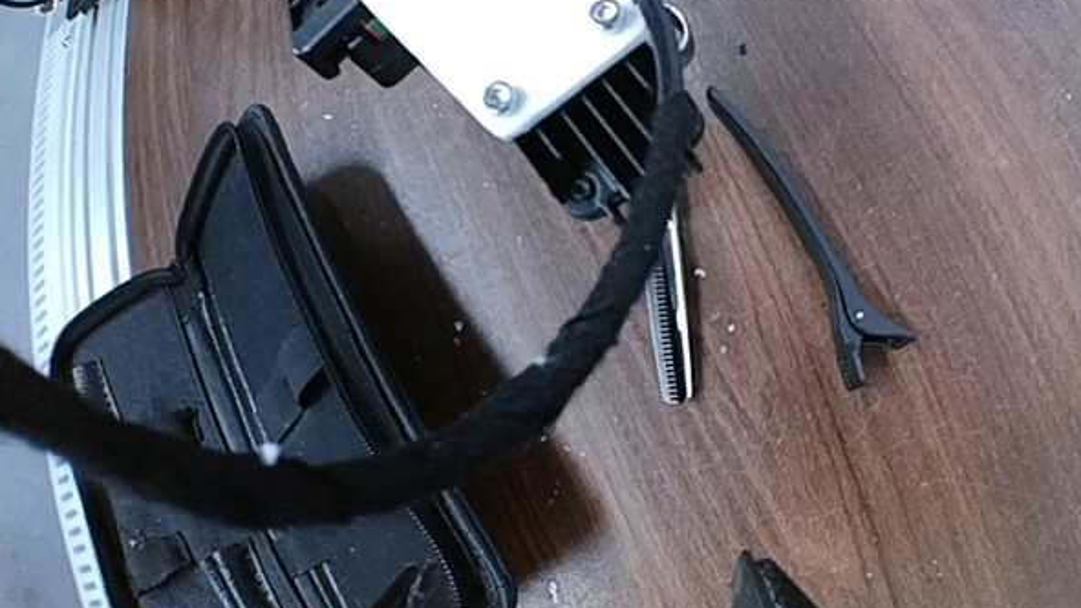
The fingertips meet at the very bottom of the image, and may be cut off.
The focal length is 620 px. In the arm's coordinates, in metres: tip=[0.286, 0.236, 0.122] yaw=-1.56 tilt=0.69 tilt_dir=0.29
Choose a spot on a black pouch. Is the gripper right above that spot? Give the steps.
Black pouch: pixel (235, 348)
Spot straight below the gripper: (663, 503)
Error right in the image ≈ -0.179 m
Error up in the image ≈ 0.056 m
Image right, in the arm's axes = (cos(yaw), sin(yaw)) = (cos(-1.56), sin(-1.56)) = (0.011, -1.000)
Image up, in the arm's axes = (-sin(yaw), cos(yaw)) = (1.000, 0.011)
Move = error right × image right + error up × image up = -0.179 × (0.011, -1.000) + 0.056 × (1.000, 0.011) = (0.054, 0.180) m
Goal = tip + move = (0.286, 0.236) + (0.054, 0.180) = (0.340, 0.416) m
Distance to move = √(0.054² + 0.180²) = 0.188 m
Lined up (within 0.02 m)? 0.188 ≥ 0.02, so no
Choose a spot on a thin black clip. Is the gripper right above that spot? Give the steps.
Thin black clip: pixel (856, 321)
Spot straight below the gripper: (663, 503)
Error right in the image ≈ 0.066 m
Error up in the image ≈ 0.054 m
Image right, in the arm's axes = (cos(yaw), sin(yaw)) = (cos(-1.56), sin(-1.56)) = (0.011, -1.000)
Image up, in the arm's axes = (-sin(yaw), cos(yaw)) = (1.000, 0.011)
Move = error right × image right + error up × image up = 0.066 × (0.011, -1.000) + 0.054 × (1.000, 0.011) = (0.055, -0.065) m
Goal = tip + move = (0.286, 0.236) + (0.055, -0.065) = (0.341, 0.171) m
Distance to move = √(0.055² + (-0.065)²) = 0.085 m
Lined up (within 0.02 m)? 0.085 ≥ 0.02, so no
